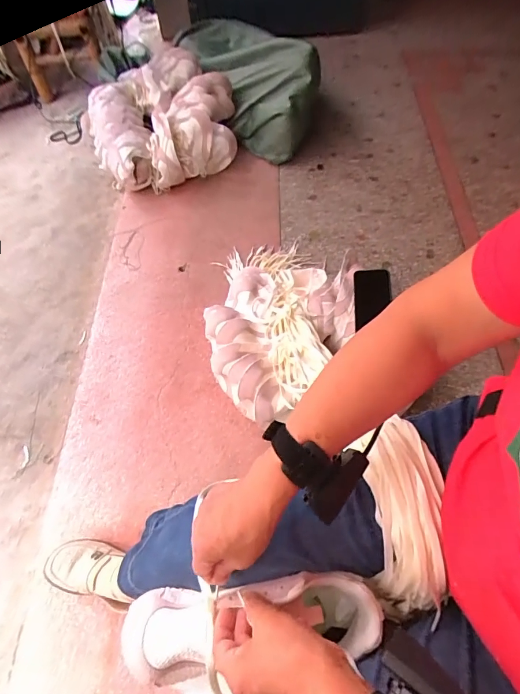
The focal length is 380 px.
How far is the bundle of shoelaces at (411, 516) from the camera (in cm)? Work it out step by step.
Edges: (396, 415), (404, 616)
True span ≈ 20.8 cm
Apparent span = √((404 − 396)² + (616 − 415)²) = 201 px
Distance = focal length × true span / apparent span = 380 × 20.8 / 201 = 39.3 cm
